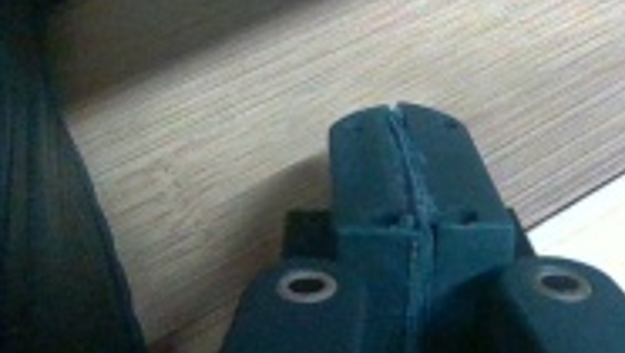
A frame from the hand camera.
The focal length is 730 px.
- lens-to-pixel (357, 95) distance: 5.0in
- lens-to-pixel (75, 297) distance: 3.5in
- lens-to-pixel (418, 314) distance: 3.1in
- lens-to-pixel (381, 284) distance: 3.0in
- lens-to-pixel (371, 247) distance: 3.0in
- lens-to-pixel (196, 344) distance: 4.0in
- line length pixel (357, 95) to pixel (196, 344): 2.0in
